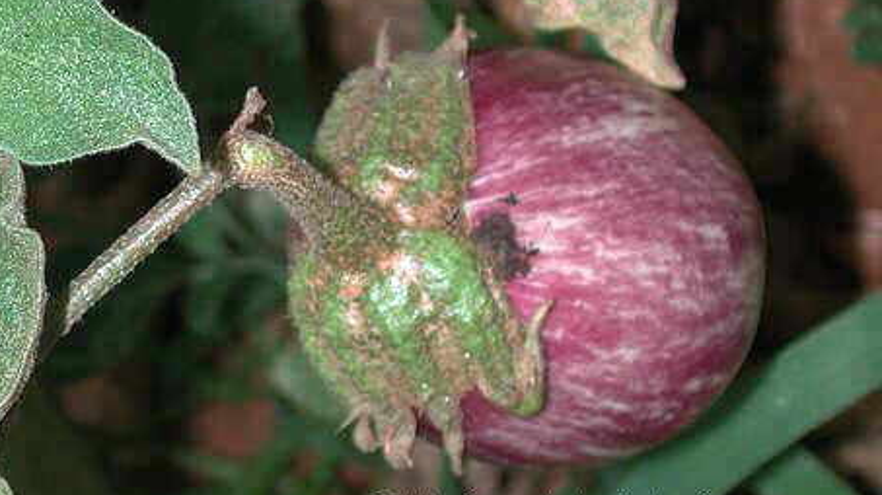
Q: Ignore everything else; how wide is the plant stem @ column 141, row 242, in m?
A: 0.005 metres.
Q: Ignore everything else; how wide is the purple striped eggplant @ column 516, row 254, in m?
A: 0.076 metres.
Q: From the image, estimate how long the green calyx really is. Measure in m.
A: 0.073 metres.
